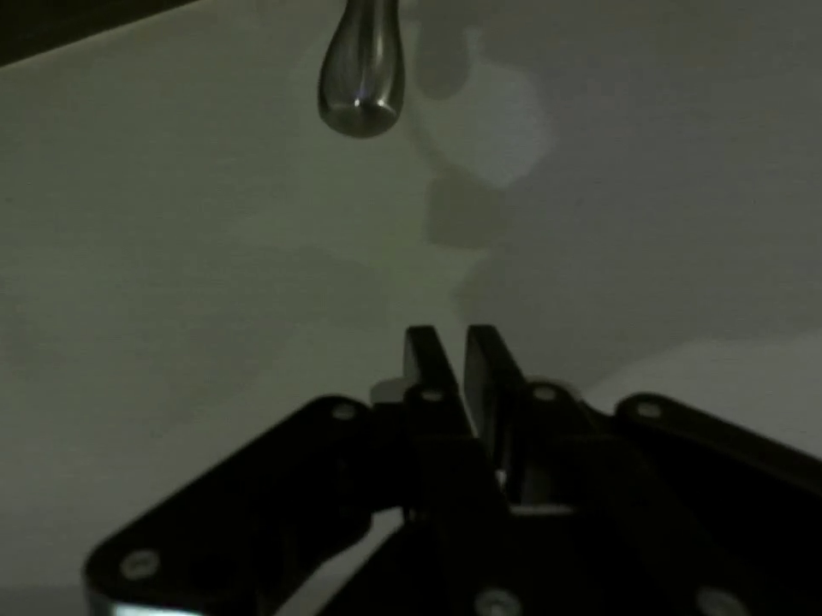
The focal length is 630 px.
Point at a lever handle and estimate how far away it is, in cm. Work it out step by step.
Position in the image: (361, 82)
Edge pixels: (322, 68), (403, 68)
Span in pixels = 403 - 322 = 81 px
Actual span ≈ 2.4 cm
Distance from the camera = focal length × actual span / span in pixels = 630 × 2.4 / 81 = 18.7 cm
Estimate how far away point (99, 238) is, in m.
0.37
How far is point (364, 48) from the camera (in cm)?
18.4
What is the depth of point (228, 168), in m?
0.35
